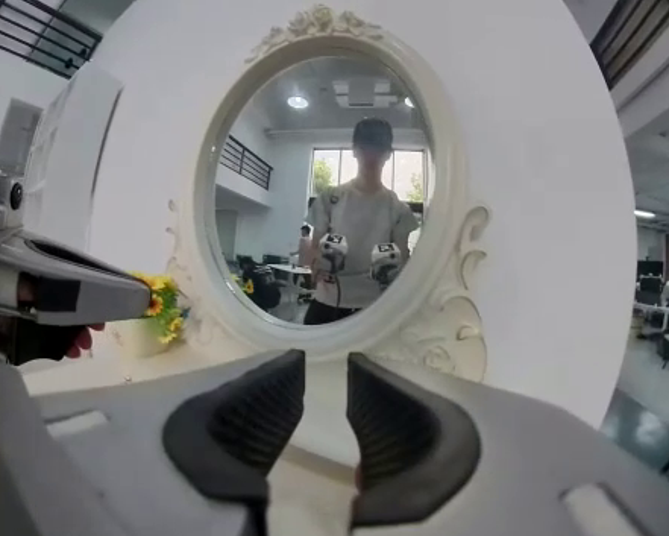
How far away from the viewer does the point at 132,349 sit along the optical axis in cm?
33.9

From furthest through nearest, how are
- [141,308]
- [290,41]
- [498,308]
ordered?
[290,41] > [498,308] > [141,308]

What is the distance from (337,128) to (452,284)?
1.097 feet

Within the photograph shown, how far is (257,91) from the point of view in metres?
0.399

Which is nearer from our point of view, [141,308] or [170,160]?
[141,308]

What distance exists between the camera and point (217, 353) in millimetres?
426

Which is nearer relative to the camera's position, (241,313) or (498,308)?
(498,308)

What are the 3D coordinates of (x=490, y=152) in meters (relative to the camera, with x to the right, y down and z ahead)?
(0.242, -0.171, 0.285)

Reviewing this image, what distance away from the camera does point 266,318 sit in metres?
0.416

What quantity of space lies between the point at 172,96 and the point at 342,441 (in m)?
0.846

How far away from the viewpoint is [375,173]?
0.366 m

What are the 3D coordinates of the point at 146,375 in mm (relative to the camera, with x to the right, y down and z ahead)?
(-320, 195, 314)

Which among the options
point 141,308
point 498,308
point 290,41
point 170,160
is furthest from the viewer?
point 170,160

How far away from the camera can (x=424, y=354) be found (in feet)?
1.029

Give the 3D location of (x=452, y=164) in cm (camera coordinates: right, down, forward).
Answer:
(17.4, -14.6, 29.1)

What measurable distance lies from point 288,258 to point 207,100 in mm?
421

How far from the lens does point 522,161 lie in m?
0.277

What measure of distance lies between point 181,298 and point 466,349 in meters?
0.525

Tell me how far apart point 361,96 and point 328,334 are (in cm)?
43.0

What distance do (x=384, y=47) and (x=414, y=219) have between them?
1.047 ft

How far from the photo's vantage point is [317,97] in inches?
14.88

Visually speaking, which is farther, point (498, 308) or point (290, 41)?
point (290, 41)

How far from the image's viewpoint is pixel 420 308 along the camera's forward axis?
0.320 m
